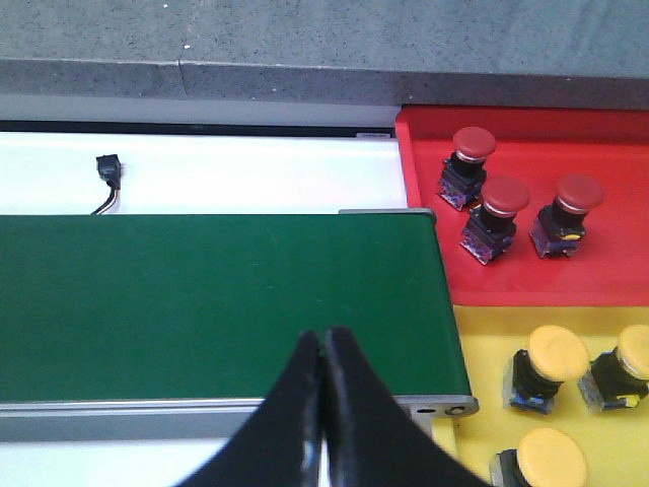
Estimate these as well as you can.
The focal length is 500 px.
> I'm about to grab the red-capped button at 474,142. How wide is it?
about 35 millimetres
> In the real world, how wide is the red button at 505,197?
about 36 millimetres
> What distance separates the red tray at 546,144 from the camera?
about 553 millimetres
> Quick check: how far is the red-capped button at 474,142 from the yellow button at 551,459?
about 263 millimetres
